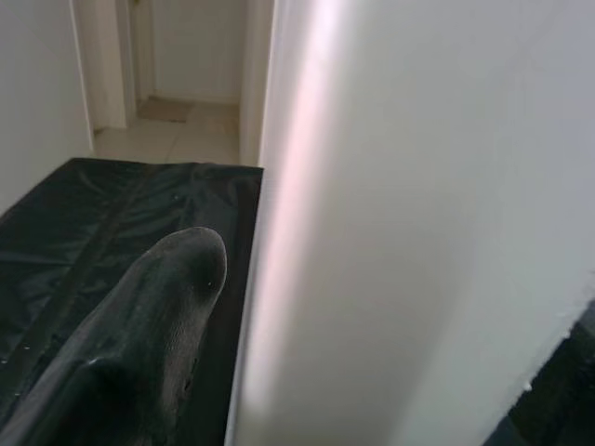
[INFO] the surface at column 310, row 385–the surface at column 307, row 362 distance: 0.2in
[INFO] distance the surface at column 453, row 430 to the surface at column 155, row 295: 2.2in
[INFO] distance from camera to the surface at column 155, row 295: 2.5in
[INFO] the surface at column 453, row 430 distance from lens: 2.5in
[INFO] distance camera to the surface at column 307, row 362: 2.4in
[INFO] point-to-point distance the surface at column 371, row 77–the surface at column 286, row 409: 2.1in
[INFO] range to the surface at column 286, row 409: 2.5in
